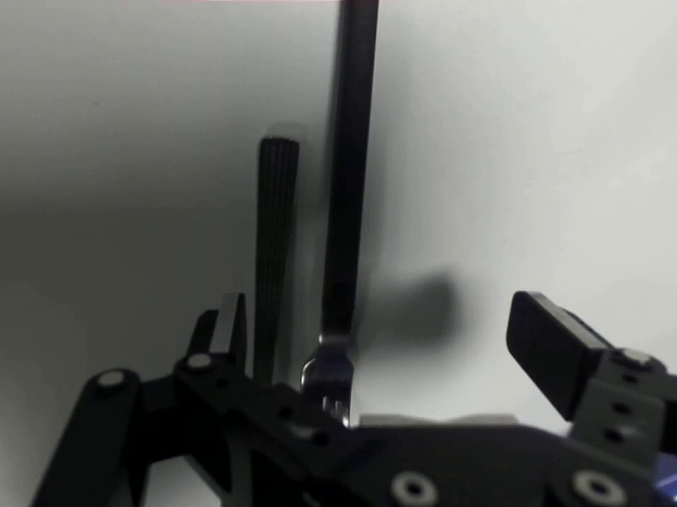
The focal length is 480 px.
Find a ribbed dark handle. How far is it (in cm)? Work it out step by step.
Pixel: (277, 232)
Edges: (255, 258), (290, 260)
Span in pixels = √((290 − 255)² + (260 − 258)²) = 35 px
Actual span ≈ 1.3 cm
Distance from the camera = focal length × actual span ÷ span in pixels = 480 × 1.3 ÷ 35 = 17.8 cm
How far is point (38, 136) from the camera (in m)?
0.16
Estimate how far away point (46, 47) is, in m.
0.15
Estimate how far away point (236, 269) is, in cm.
18.0
